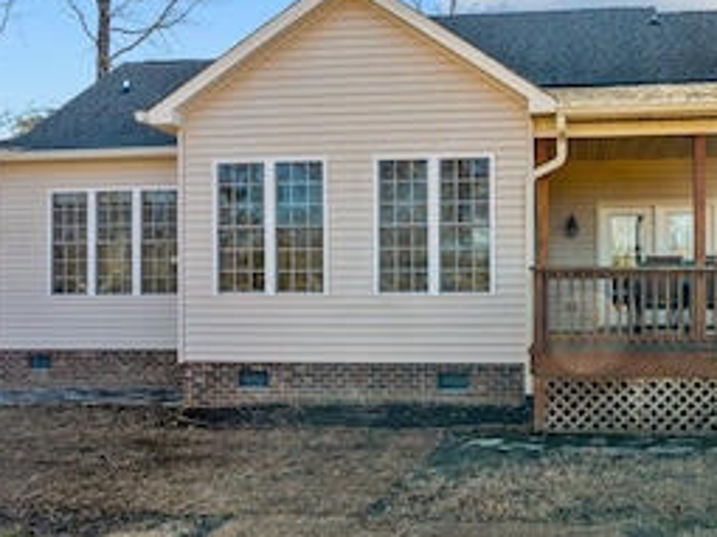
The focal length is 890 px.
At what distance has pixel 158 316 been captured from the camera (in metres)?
13.6

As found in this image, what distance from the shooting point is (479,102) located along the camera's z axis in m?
10.5

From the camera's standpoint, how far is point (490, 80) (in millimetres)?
10330

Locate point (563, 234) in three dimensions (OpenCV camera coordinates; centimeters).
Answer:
(317, -51, 1325)

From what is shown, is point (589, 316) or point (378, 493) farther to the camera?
point (589, 316)

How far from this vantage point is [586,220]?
13.1m

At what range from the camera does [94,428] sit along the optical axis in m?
10.6

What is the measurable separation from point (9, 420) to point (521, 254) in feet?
21.4

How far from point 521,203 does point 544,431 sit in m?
2.71

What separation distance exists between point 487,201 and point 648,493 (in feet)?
15.3

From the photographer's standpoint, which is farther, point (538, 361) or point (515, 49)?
point (515, 49)

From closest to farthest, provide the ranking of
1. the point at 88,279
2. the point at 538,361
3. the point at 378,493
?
the point at 378,493 → the point at 538,361 → the point at 88,279

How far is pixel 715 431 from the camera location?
893cm

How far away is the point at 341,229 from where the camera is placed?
10942 millimetres

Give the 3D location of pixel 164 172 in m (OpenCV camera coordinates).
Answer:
(-2.75, -1.39, 13.54)

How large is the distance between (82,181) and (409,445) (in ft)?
24.3

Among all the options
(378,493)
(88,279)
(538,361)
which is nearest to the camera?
(378,493)

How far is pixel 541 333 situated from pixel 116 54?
16959mm

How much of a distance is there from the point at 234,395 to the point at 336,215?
2605 mm

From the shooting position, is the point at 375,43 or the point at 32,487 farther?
the point at 375,43

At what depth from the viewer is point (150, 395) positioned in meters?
13.1

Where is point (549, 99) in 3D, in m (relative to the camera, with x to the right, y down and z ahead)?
(2.21, -1.91, 9.91)

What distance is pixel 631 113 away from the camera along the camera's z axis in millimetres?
9679
